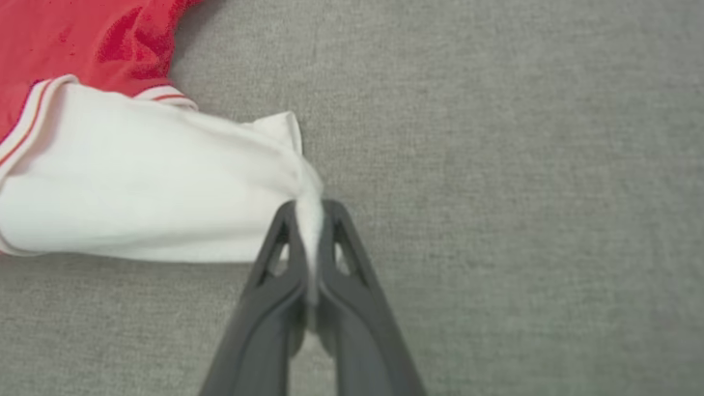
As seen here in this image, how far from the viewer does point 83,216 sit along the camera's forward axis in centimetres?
13.9

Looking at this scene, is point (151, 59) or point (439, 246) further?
point (151, 59)

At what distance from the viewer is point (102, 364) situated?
0.153m

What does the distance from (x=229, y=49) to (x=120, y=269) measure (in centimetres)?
11.0

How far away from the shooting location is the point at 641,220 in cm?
14.9

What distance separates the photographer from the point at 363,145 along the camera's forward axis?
0.575 ft

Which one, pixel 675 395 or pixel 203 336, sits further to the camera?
pixel 203 336

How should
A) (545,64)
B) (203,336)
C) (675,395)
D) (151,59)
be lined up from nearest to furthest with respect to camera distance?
1. (675,395)
2. (203,336)
3. (545,64)
4. (151,59)

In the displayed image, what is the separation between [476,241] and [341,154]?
0.187 feet

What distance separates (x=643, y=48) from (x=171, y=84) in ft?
0.618

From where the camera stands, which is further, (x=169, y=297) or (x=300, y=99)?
(x=300, y=99)

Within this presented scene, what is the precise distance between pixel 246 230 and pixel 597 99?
5.07 inches

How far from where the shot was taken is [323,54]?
201mm

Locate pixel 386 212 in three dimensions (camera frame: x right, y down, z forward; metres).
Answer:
(0.011, 0.005, 0.161)

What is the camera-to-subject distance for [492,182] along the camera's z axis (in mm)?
161

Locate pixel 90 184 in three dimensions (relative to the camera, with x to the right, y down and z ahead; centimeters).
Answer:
(-8.3, -0.4, 14.2)

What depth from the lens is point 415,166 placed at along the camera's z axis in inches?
6.61

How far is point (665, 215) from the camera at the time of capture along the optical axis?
0.148 m

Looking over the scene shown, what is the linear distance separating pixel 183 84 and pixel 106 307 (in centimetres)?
10.2

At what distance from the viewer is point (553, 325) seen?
0.454 feet

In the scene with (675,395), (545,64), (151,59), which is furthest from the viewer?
(151,59)

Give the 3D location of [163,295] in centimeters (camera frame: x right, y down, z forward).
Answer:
(-6.6, 3.4, 16.0)

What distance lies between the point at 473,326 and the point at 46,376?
0.145 m
